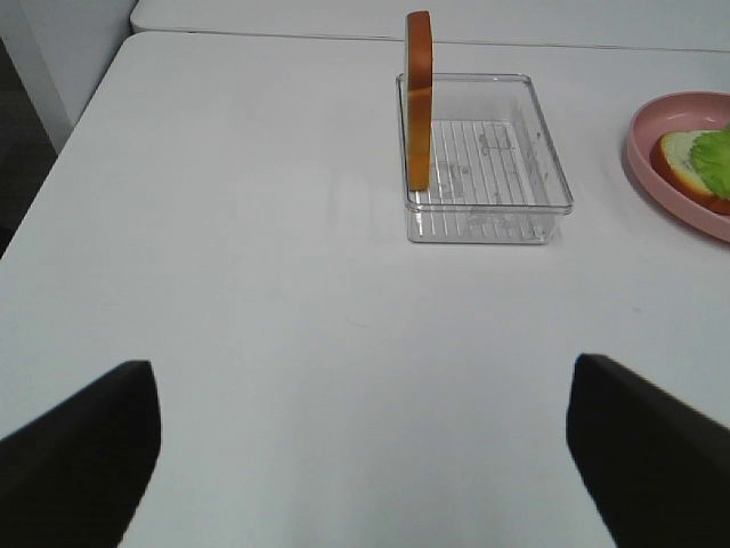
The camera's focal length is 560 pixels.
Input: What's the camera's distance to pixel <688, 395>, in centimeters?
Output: 39.3 centimeters, roughly.
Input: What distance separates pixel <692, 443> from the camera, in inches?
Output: It's 3.3 inches away.
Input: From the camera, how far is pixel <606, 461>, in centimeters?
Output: Maybe 10.6 centimeters.
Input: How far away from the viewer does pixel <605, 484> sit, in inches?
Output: Approximately 4.2 inches.
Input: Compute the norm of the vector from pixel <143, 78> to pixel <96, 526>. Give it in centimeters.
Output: It's about 61.0 centimeters.
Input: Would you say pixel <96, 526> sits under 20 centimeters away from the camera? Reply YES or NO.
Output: YES.
